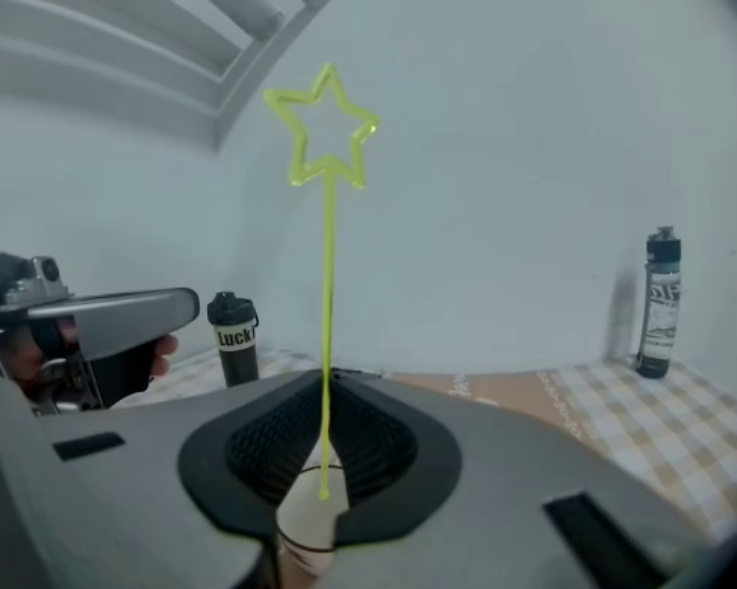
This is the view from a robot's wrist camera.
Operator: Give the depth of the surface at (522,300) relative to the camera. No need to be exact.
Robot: Its depth is about 43 cm.
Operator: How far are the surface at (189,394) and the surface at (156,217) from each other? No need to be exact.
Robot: About 50 cm apart.
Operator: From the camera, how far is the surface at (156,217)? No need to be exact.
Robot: Maybe 45 cm.
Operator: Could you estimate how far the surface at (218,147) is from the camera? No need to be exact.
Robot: Estimated at 59 cm.
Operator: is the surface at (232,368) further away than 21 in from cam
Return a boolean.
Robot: False
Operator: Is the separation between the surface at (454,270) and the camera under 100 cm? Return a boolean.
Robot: True
